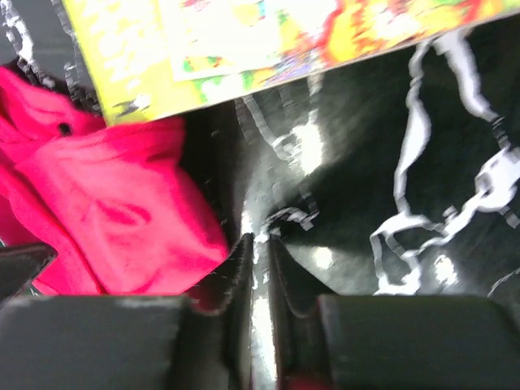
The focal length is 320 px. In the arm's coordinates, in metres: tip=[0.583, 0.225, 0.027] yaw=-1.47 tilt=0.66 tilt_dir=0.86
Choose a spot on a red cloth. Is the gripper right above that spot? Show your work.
Red cloth: pixel (101, 192)
Spot straight below the gripper: (263, 235)
Gap right in the picture ~ -0.090 m
Gap up in the picture ~ 0.012 m
Picture right, in the arm's axes = (cos(yaw), sin(yaw)) = (cos(-1.47), sin(-1.47)) = (0.101, -0.995)
Picture up, in the arm's axes = (-sin(yaw), cos(yaw)) = (0.995, 0.101)
Move = gap right * picture right + gap up * picture up = -0.090 * (0.101, -0.995) + 0.012 * (0.995, 0.101) = (0.003, 0.091) m
Target = tip + move = (0.583, 0.225) + (0.003, 0.091) = (0.586, 0.316) m
Distance to move = sqrt(0.003**2 + 0.091**2) = 0.091 m
Lined up (within 0.02 m)? 0.091 >= 0.02, so no
